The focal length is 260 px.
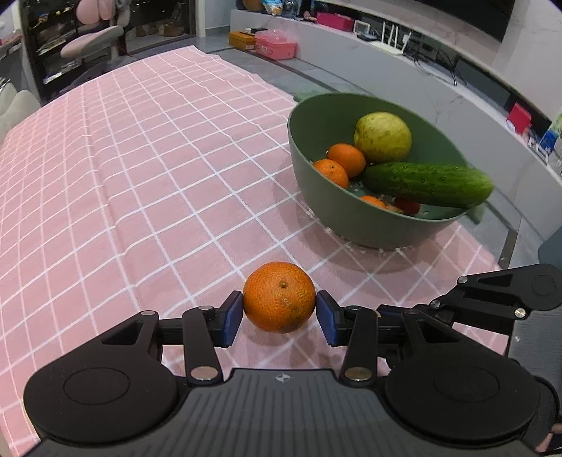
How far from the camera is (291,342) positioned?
19.2 centimetres

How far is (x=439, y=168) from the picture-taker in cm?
19.4

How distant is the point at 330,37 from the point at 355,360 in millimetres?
1851

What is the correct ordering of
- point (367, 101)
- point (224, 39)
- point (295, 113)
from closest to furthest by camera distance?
point (295, 113), point (367, 101), point (224, 39)

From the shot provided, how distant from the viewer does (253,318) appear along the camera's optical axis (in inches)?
5.60

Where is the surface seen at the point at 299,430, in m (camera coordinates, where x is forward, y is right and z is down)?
(0.042, 0.003, 0.039)

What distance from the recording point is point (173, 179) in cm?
27.9

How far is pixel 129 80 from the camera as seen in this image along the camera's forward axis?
455mm

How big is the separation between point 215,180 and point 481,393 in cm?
28.8

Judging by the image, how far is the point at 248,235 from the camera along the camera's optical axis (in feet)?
0.803

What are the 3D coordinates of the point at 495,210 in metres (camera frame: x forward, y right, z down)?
(0.927, 0.997, -0.114)

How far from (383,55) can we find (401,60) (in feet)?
0.393

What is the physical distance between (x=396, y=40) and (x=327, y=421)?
179.3 cm

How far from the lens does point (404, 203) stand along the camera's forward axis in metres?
0.252

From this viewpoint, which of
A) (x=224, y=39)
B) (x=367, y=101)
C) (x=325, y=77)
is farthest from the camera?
(x=224, y=39)

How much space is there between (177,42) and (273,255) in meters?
2.774

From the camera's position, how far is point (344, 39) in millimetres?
1269

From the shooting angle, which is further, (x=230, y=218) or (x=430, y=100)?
(x=430, y=100)

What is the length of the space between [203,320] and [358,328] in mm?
58

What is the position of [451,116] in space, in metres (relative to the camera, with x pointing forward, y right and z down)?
(1.061, 0.885, -0.622)

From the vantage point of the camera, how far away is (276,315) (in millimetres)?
136

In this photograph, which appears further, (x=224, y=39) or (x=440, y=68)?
(x=224, y=39)
